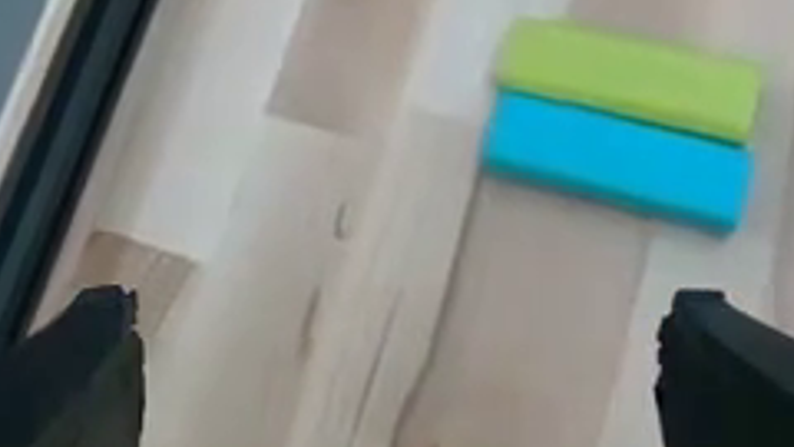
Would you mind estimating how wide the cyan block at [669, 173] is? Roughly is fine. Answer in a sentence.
The cyan block at [669, 173] measures 25 mm across.

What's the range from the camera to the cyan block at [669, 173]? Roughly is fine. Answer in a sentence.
The cyan block at [669, 173] has a depth from the camera of 314 mm.

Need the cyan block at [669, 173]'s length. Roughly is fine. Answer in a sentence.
The longest measurement of the cyan block at [669, 173] is around 76 mm.

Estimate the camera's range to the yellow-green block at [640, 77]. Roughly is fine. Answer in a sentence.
The photo places the yellow-green block at [640, 77] at a depth of 324 mm.

